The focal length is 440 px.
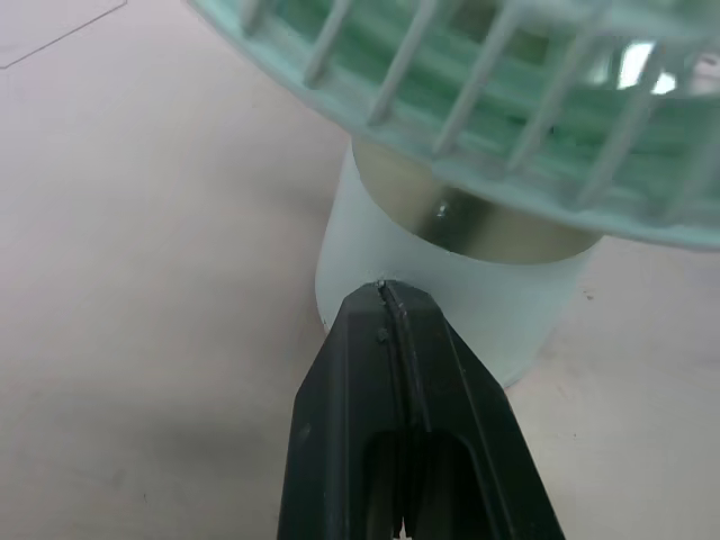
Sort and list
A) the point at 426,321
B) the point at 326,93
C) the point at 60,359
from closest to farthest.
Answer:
the point at 326,93
the point at 426,321
the point at 60,359

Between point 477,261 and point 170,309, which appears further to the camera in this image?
point 170,309

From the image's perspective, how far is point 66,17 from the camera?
9.10 inches

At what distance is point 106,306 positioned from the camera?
0.406ft

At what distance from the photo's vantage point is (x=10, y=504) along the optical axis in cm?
9.2

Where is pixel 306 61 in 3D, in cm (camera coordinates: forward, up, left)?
(5.7, 2.7, 0.7)

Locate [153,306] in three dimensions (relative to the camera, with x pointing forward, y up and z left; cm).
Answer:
(12.5, -1.1, 6.0)

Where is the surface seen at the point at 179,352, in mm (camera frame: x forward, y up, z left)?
(118, -23, 49)

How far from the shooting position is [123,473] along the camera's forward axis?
9.8cm

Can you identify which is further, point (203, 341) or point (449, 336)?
point (203, 341)

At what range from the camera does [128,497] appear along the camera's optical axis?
0.313 ft

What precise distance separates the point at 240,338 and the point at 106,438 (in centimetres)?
3.9

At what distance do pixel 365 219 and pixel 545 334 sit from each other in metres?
0.058

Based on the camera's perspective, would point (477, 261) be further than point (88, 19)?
No

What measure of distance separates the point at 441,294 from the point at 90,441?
0.088 metres

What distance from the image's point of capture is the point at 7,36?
21.2 cm

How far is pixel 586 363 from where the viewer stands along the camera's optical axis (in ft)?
0.446

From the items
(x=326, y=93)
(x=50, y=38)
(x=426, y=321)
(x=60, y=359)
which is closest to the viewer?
(x=326, y=93)

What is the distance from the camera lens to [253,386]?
0.115 meters

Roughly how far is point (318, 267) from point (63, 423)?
77mm

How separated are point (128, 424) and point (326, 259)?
0.065 meters

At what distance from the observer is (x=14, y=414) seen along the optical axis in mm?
103

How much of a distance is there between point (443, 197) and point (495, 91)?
0.026m
